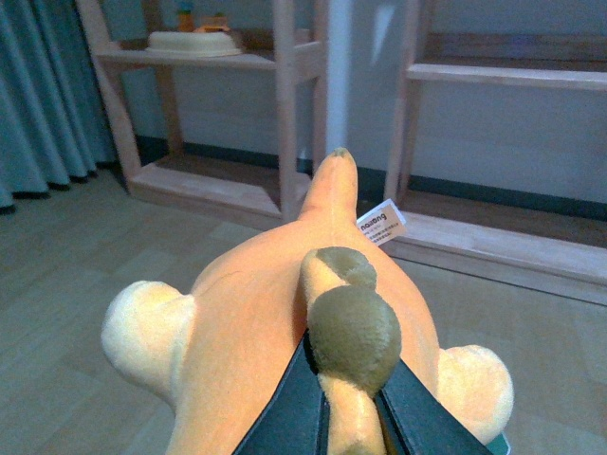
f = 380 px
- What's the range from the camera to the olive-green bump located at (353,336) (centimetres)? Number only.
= 7.1
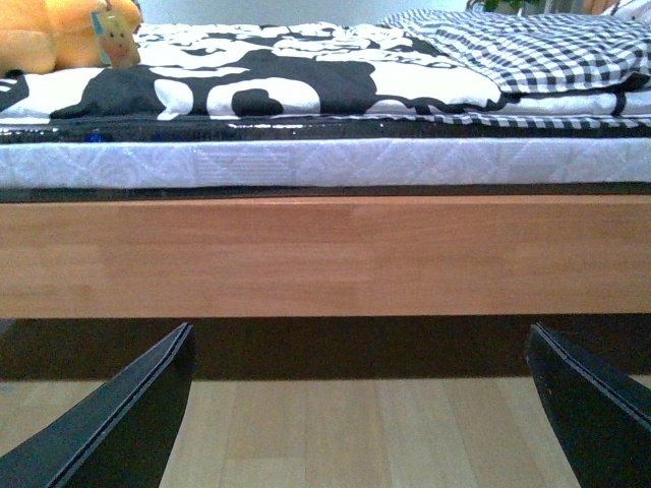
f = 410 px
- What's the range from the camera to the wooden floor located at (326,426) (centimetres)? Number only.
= 68.4
